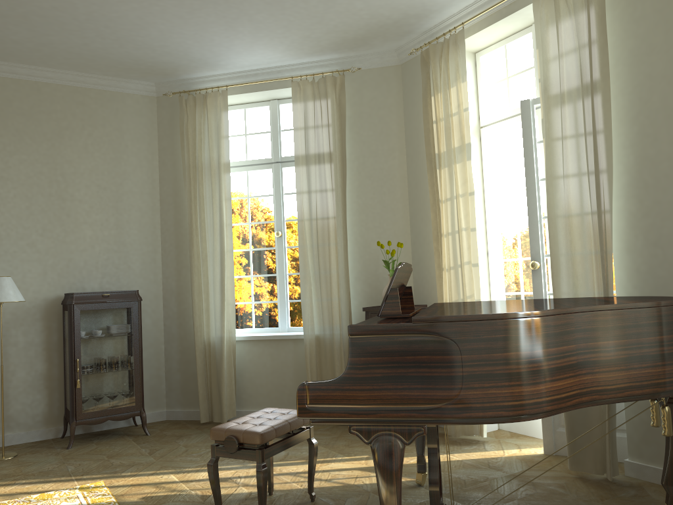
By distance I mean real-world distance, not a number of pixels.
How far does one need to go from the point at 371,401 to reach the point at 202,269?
12.6 ft

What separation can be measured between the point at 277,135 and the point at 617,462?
4.43m

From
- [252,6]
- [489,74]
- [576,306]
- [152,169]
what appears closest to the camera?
[576,306]

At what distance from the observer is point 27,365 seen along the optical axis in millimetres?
5546

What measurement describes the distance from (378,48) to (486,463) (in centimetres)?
384

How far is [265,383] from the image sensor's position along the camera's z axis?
5.96 metres

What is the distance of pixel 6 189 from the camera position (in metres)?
5.56

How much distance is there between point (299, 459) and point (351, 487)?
0.80 m

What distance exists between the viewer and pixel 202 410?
584cm

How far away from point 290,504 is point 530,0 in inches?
157

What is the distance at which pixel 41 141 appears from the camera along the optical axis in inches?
226

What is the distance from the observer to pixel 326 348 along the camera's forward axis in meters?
5.66

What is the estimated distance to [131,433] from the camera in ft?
18.5

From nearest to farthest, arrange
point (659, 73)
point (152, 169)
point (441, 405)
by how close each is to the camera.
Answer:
point (441, 405) → point (659, 73) → point (152, 169)

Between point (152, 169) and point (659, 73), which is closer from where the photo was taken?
point (659, 73)

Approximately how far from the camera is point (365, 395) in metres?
2.50

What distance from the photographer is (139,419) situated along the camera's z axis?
6026 millimetres

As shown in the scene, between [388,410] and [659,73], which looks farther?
[659,73]

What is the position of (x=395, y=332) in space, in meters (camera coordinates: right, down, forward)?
(0.25, 0.34, 2.48)

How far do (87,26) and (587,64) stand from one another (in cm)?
395

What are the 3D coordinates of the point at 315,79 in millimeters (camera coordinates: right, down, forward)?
(-213, -1778, 5984)

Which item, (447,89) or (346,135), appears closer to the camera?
(447,89)

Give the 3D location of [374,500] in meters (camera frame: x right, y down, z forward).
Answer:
(0.24, 1.53, 3.59)
